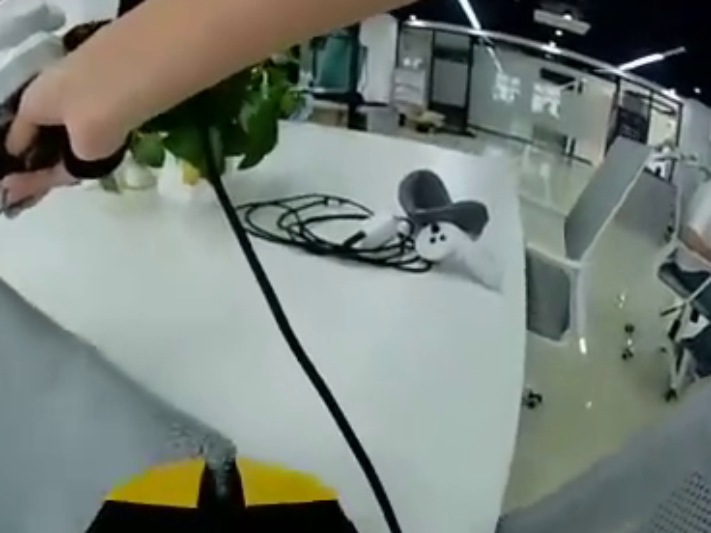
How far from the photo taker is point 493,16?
5.123 m

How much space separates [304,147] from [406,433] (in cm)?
103.7

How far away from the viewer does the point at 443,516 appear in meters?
0.232

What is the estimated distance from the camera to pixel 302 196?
736mm

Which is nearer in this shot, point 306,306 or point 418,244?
point 306,306

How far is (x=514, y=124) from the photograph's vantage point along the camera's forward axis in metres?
5.617

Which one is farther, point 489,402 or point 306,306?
point 306,306

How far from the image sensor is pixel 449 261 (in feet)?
1.946

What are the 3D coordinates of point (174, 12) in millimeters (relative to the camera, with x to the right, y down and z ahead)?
(-66, -106, 133)

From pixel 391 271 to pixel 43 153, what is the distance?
0.423 m

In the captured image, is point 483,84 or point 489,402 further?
point 483,84

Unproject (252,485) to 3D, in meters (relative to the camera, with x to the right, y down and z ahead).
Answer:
(-0.022, 0.054, 0.088)

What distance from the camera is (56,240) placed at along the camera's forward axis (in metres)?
0.460

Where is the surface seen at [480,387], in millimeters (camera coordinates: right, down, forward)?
(121, 108, 358)

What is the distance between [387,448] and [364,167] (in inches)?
34.51

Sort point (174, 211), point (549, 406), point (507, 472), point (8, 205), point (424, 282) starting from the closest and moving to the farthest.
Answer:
point (8, 205), point (507, 472), point (424, 282), point (174, 211), point (549, 406)

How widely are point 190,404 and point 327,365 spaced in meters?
0.123

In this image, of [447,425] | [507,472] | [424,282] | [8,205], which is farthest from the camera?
[424,282]

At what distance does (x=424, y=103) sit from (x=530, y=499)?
19.068ft

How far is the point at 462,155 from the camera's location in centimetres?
154.4

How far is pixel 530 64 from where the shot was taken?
5.254m

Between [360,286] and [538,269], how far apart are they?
74.9 centimetres

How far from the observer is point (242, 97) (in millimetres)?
549
